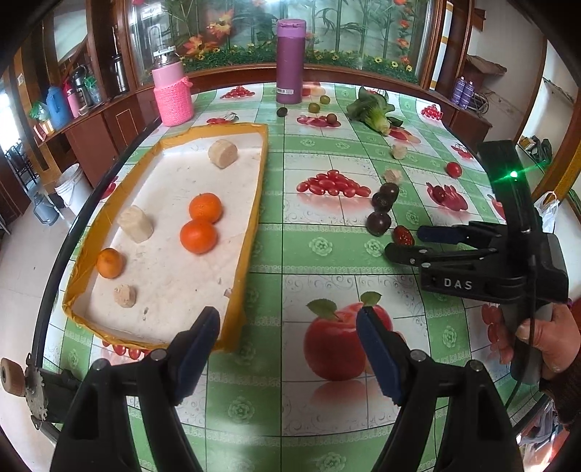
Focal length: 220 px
The scene depth at the strawberry at column 403, row 235 is 211 millimetres.
Measured in 3D, the distance from the yellow-rimmed tray at column 254, row 203 to the green vegetable at column 374, row 111 is 361 millimetres.
Seen from the camera, the purple flask at column 291, row 62 lies at a depth of 357 millimetres.
